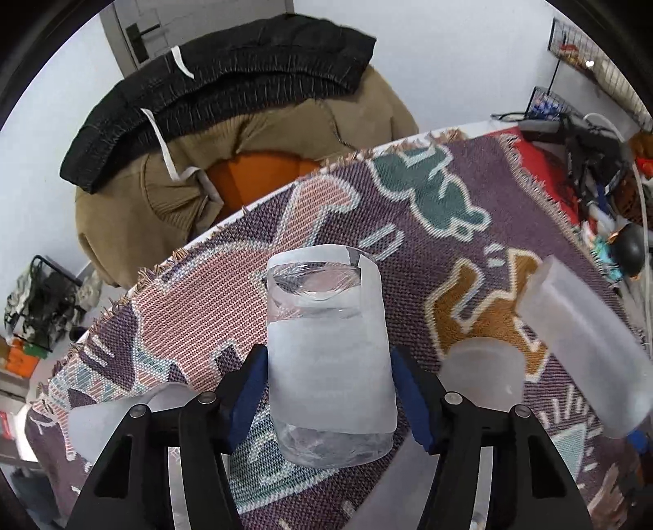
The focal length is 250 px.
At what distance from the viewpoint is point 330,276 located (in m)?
0.112

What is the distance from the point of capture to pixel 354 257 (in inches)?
4.66

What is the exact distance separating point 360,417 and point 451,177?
0.750 feet

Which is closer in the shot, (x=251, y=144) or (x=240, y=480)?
(x=240, y=480)

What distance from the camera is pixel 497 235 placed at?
7.84 inches

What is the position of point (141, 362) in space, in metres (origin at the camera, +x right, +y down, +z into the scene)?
(-0.157, 0.066, 0.159)

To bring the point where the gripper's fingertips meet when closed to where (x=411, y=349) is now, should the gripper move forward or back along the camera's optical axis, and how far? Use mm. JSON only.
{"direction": "forward", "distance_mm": 34}

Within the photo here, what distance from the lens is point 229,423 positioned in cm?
6.4

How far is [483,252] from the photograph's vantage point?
0.194m

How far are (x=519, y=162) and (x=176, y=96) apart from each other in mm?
458

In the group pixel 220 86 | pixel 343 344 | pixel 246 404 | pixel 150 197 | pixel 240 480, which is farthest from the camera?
pixel 150 197

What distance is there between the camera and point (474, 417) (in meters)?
0.061

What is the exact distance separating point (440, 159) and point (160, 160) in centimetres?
34.5

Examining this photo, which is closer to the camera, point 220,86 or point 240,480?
point 240,480

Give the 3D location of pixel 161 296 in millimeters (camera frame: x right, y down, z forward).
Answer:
(-122, 9, 154)

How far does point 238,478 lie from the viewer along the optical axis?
0.131 meters

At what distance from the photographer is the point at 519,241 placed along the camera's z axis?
19.6 centimetres

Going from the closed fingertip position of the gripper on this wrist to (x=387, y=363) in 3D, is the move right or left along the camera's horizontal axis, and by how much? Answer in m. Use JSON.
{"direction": "right", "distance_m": 0.026}

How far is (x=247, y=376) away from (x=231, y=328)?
0.101 metres

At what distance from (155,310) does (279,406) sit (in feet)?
0.412

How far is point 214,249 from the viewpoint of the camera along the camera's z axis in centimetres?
16.5

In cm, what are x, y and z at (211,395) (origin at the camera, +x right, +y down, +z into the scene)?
(-4.0, 3.8, 7.3)

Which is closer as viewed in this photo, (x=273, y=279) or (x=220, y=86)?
(x=273, y=279)

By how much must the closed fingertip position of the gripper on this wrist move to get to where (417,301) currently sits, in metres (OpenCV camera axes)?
(0.066, -0.021, 0.049)

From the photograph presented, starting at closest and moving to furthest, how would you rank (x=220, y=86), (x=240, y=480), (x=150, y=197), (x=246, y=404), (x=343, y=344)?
(x=246, y=404) < (x=343, y=344) < (x=240, y=480) < (x=220, y=86) < (x=150, y=197)

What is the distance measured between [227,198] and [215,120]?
0.137m

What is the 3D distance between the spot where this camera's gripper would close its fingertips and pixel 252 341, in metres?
0.071
